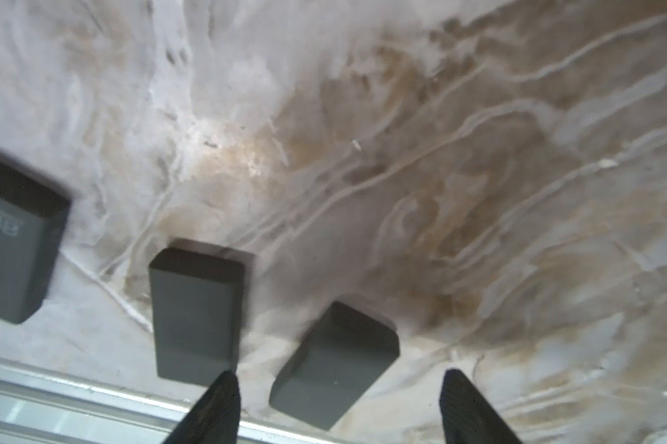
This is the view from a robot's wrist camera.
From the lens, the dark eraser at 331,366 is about 10.4 cm away.
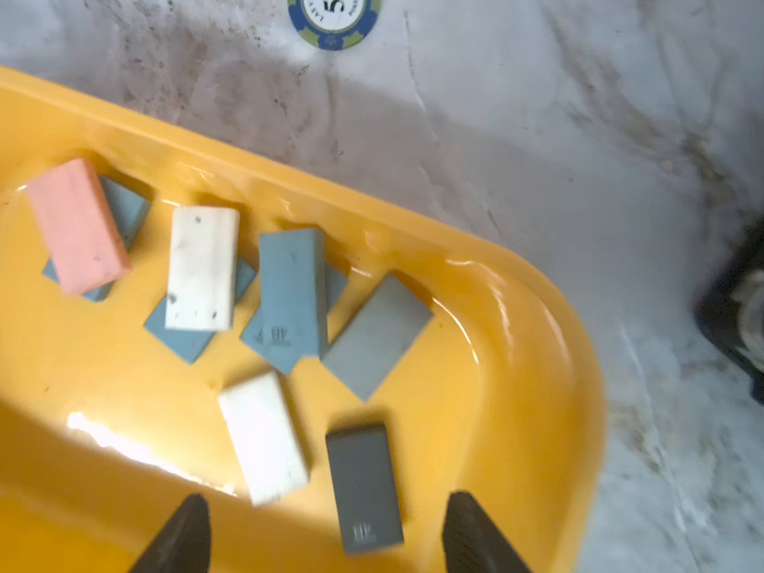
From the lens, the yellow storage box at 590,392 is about 12.6 cm away.
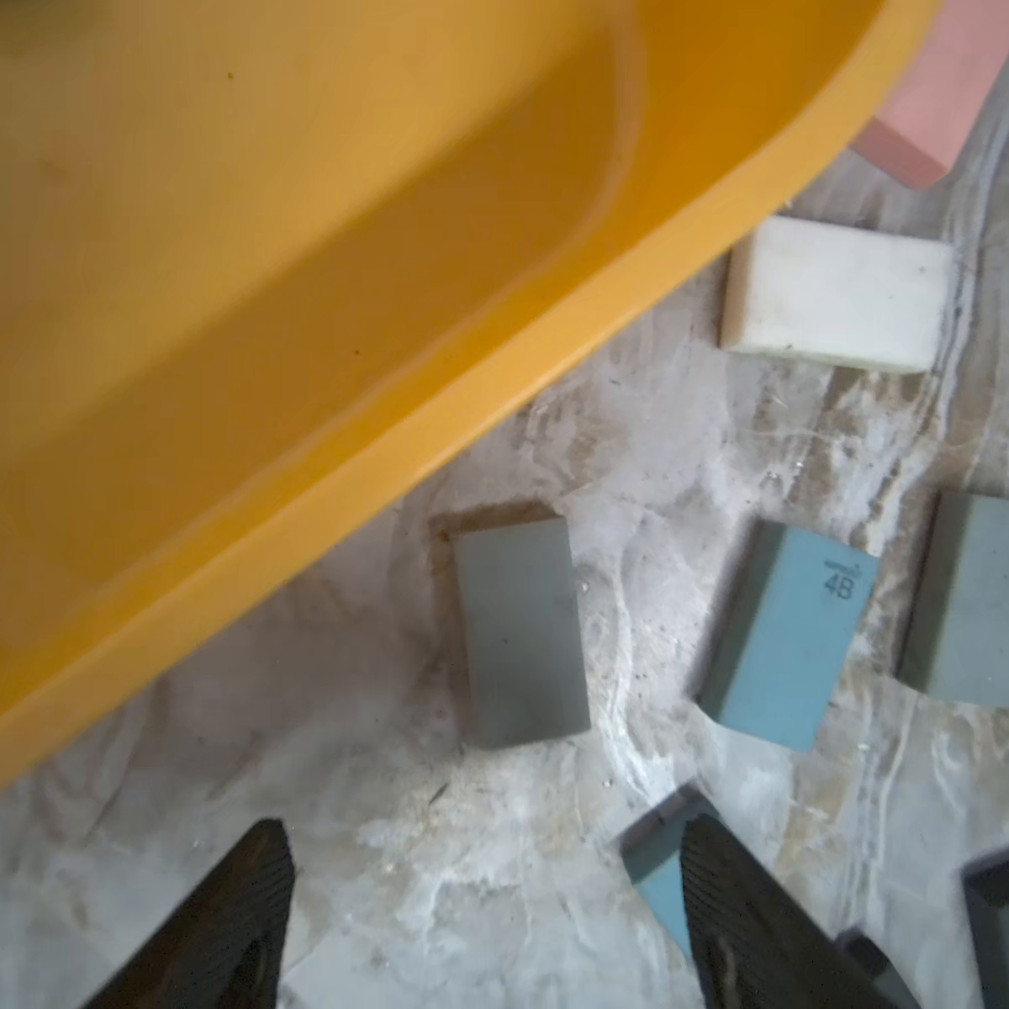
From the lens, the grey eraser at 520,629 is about 11.8 cm away.
